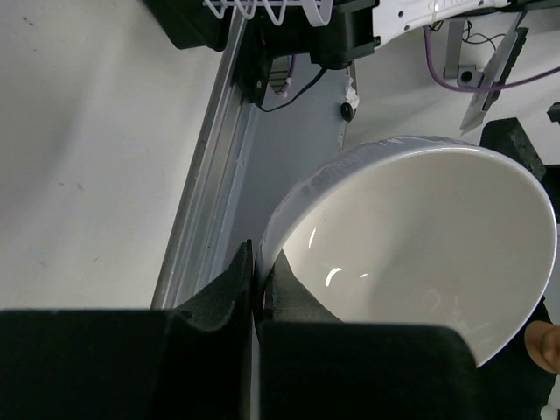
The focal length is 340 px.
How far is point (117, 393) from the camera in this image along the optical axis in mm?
29

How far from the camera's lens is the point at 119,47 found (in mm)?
270

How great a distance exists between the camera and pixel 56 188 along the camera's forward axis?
0.233m

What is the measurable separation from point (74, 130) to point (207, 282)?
0.224 m

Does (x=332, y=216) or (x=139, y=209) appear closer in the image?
(x=332, y=216)

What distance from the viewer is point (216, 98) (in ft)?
1.296

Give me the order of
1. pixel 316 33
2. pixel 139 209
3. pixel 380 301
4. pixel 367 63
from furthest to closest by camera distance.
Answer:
1. pixel 367 63
2. pixel 316 33
3. pixel 139 209
4. pixel 380 301

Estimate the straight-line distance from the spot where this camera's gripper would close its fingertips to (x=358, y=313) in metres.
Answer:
0.065

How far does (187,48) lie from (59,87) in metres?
0.140

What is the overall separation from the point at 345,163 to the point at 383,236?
6.7 centimetres

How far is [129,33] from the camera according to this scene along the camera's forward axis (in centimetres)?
27.8

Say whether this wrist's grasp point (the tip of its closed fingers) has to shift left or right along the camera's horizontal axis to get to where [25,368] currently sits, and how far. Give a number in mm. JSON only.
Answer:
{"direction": "left", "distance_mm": 17}

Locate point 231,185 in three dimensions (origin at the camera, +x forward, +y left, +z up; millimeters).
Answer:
(437, 60, 34)

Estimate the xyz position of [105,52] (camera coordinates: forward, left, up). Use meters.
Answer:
(0.259, 0.132, 0.122)

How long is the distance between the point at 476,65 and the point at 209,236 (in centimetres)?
76.3

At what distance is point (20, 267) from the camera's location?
0.216m

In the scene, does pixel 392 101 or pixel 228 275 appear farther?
pixel 392 101

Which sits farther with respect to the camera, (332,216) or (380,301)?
(380,301)

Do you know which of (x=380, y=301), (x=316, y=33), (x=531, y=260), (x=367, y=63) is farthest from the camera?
(x=367, y=63)

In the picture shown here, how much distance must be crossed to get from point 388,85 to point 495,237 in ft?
3.590

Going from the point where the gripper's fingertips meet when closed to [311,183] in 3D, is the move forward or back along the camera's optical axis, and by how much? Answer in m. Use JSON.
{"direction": "back", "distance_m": 0.031}

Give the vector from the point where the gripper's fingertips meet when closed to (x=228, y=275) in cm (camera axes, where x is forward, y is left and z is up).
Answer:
(-4.3, 1.0, -0.2)

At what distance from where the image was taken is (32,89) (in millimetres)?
214

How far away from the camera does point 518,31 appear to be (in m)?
0.563

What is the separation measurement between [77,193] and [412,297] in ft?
0.770

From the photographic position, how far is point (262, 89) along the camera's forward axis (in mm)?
475

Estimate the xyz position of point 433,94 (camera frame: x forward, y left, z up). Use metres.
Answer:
(1.099, -0.501, 0.379)
